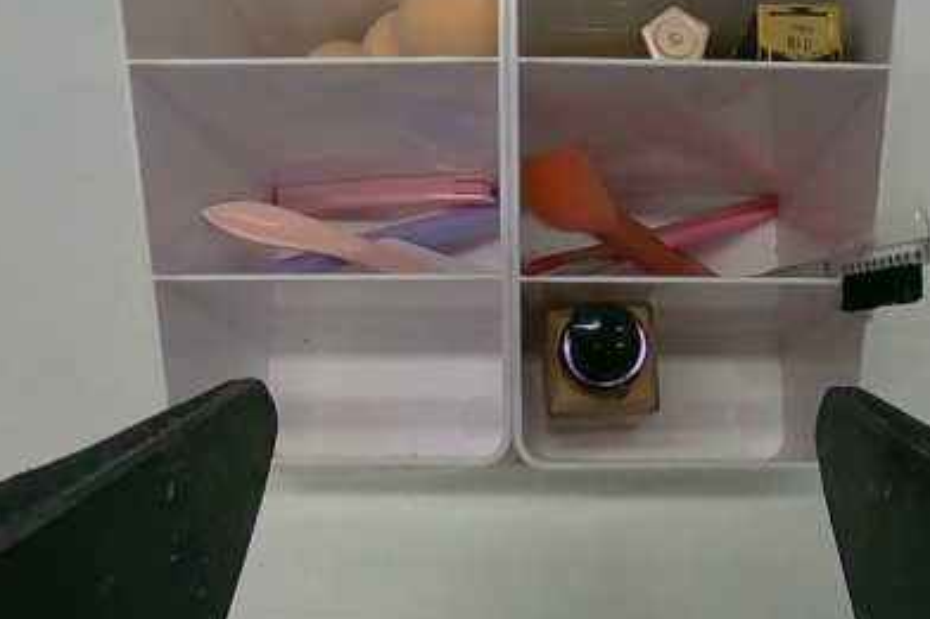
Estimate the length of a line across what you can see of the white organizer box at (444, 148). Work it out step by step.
Real size ~ 19.0 cm
Edges: (138, 145), (880, 154)
Size in pixels = sqrt((880 - 138)**2 + (154 - 145)**2) = 742 px
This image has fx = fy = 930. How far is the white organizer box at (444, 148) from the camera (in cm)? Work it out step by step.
Distance = focal length * real size / size in pixels = 930 * 19.0 / 742 = 23.8 cm
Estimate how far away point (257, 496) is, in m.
0.145
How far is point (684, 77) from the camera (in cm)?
23.2
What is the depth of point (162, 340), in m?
0.243
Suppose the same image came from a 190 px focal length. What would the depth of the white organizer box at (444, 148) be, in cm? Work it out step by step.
Distance = focal length * real size / size in pixels = 190 * 19.0 / 742 = 4.9 cm
